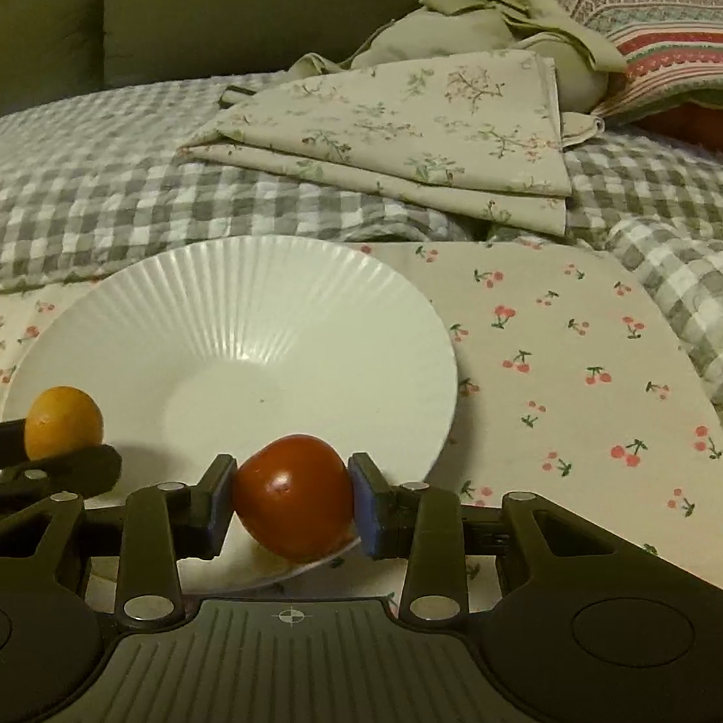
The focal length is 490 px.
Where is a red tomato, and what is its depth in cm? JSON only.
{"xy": [293, 496], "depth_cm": 11.9}
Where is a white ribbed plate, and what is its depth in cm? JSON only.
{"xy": [225, 346], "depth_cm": 27.1}
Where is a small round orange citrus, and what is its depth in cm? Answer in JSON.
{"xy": [65, 420], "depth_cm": 17.2}
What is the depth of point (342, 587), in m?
0.17
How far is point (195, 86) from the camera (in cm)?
65.6
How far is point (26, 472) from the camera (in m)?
0.14
